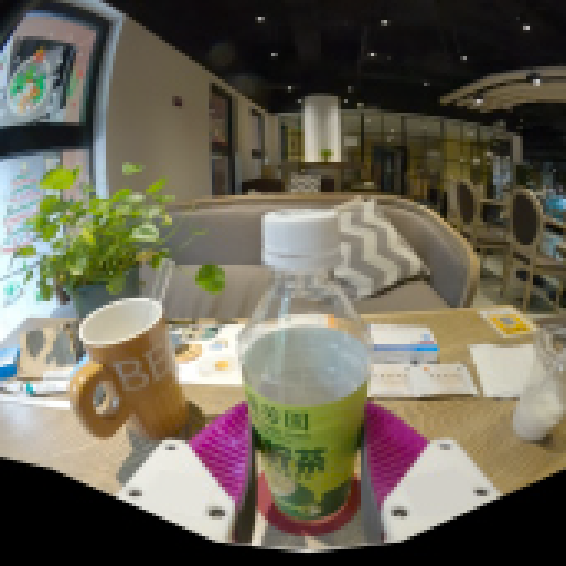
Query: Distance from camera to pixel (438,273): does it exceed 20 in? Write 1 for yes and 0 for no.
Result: 1
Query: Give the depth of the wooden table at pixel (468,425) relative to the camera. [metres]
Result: 0.231 m
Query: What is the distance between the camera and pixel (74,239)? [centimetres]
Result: 32.1 cm
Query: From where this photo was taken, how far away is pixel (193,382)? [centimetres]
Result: 33.8 cm
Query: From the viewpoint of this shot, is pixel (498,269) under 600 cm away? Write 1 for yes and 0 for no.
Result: 1
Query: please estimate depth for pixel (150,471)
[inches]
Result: 2.9 in
